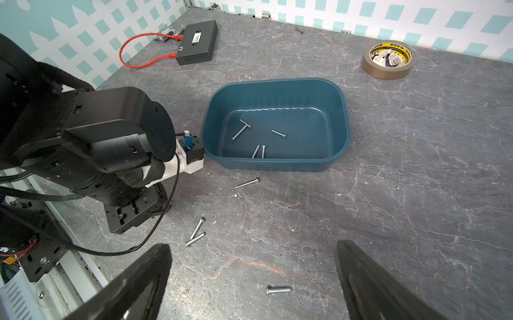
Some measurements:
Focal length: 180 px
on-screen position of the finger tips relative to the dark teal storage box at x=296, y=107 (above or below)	below
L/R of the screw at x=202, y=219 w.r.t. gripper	left
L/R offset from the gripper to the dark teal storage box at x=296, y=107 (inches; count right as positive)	3.7
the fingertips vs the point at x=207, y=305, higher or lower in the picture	higher
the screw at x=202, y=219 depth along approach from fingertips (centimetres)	16.9
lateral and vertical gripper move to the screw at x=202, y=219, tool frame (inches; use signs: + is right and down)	(-3.5, 5.7)
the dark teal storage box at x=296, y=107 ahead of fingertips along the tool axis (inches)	13.1
